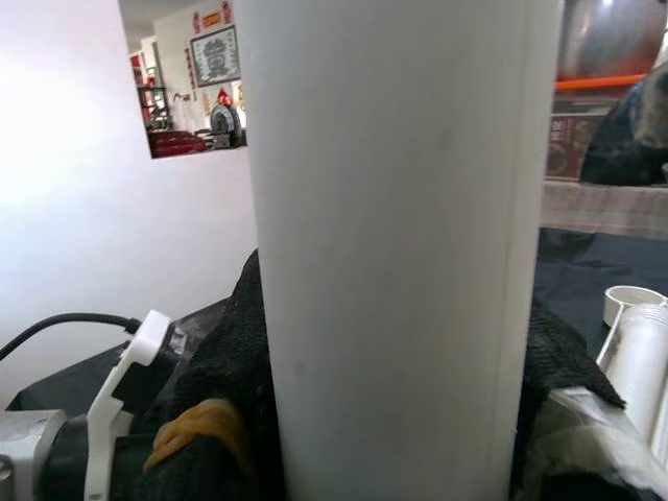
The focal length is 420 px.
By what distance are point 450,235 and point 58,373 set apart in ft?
1.738

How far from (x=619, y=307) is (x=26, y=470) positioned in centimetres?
51.0

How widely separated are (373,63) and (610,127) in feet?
4.118

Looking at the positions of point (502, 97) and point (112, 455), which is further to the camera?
point (112, 455)

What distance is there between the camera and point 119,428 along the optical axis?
0.719 feet

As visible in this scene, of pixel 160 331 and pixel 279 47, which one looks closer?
pixel 279 47

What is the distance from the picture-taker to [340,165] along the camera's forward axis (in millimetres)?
55

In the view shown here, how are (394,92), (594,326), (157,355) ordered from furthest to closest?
(594,326), (157,355), (394,92)

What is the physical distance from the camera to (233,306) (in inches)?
2.96

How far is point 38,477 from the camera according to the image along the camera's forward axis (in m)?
0.202

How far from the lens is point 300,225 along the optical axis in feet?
0.194

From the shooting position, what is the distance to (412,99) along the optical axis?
51mm

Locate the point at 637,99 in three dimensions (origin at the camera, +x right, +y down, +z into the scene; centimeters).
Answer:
(72.9, -35.9, 102.4)

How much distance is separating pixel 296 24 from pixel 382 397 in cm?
4.9

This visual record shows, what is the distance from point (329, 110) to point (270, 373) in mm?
39

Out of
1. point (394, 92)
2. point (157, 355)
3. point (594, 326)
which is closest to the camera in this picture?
point (394, 92)

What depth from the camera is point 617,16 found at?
1.066m

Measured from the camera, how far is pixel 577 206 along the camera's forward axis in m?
1.133

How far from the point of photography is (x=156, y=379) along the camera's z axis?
21.7cm

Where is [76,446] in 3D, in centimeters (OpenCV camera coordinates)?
(-13.4, 10.2, 21.2)

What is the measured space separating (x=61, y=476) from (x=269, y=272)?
0.732 feet

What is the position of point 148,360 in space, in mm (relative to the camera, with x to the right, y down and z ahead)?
(-97, 58, 212)

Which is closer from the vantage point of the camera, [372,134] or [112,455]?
[372,134]
